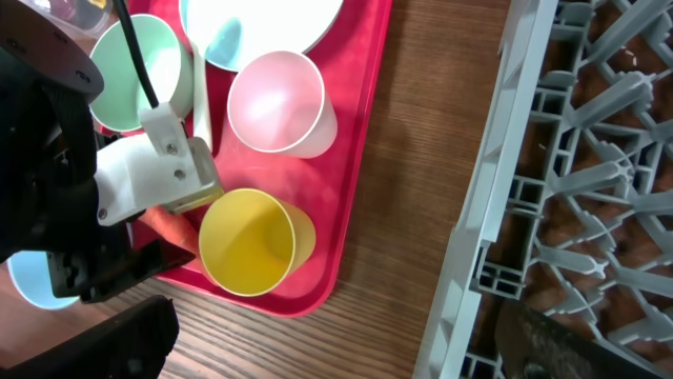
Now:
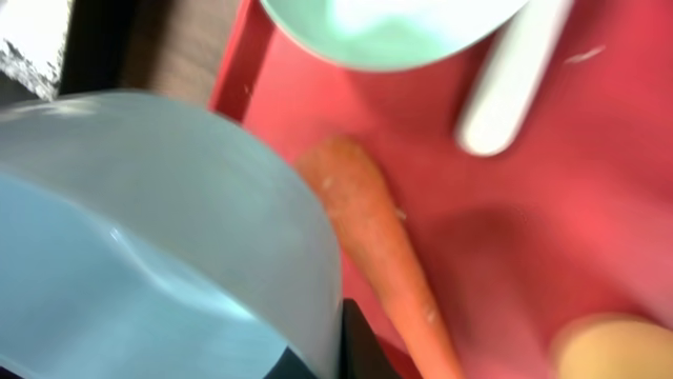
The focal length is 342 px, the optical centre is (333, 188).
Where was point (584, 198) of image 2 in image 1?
[250, 160]
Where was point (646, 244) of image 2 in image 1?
[276, 171]
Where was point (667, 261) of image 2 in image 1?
[285, 175]
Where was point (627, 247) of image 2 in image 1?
[271, 175]
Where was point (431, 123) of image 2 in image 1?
hidden
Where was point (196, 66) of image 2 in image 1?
hidden
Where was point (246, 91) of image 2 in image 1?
hidden
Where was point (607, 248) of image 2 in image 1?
[264, 178]
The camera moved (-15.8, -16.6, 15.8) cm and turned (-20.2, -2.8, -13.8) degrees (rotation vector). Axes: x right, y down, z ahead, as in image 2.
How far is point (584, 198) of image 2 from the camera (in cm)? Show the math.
In image 1: (250, 160)
Lens distortion: small
Corrected for the turn = (250, 160) rotated by (20.2, 2.8, 13.8) degrees = (285, 12)
Parallax in x = 285 - 584 = -299 px
Pixels from centre = 285 - 333 = -48 px
Depth = (focal length * move right - pixels from centre * move ahead) / parallax = (342 * (-15.8) - (-48) * 15.8) / (-299) = (-5403.6 - (-758.4)) / (-299) = -4645.2 / (-299) = 15.5 cm
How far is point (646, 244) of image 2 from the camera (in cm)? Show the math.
In image 1: (276, 171)
Lens distortion: small
Corrected for the turn = (276, 171) rotated by (20.2, 2.8, 13.8) degrees = (310, 31)
Parallax in x = 310 - 646 = -336 px
Pixels from centre = 310 - 333 = -23 px
Depth = (focal length * move right - pixels from centre * move ahead) / parallax = (342 * (-15.8) - (-23) * 15.8) / (-336) = (-5403.6 - (-363.4)) / (-336) = -5040.2 / (-336) = 15.0 cm
